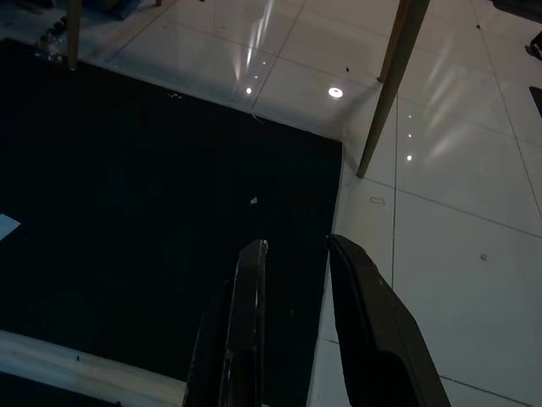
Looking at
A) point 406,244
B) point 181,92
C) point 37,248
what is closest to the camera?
point 37,248

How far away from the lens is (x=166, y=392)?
0.679m

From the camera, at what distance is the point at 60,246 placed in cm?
81.5

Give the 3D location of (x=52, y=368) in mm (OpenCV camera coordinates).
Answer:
(-415, 318, 673)

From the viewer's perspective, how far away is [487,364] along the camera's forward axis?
0.831 metres

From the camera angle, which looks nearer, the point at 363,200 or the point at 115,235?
the point at 115,235

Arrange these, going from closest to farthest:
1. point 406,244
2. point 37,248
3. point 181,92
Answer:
1. point 37,248
2. point 406,244
3. point 181,92

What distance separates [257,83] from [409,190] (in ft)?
2.249

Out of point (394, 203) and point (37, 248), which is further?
point (394, 203)

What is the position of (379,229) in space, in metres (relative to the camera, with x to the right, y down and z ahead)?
(0.320, 0.080, 1.011)

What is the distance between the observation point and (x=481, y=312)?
90.7 cm

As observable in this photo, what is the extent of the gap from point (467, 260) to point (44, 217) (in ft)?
3.726

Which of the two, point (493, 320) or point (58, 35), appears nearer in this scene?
point (493, 320)

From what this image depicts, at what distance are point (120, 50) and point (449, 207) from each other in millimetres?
1295

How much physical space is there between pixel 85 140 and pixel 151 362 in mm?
658

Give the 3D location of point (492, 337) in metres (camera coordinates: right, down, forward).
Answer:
(0.558, 0.337, 0.872)

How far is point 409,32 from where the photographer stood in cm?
83.9

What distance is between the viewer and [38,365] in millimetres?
673

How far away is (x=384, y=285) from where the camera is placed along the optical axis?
0.275ft

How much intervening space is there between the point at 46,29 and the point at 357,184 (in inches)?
50.42

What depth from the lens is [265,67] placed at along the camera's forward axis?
1.418 metres

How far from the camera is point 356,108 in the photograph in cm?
135.8

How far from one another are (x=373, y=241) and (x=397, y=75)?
17.67 inches
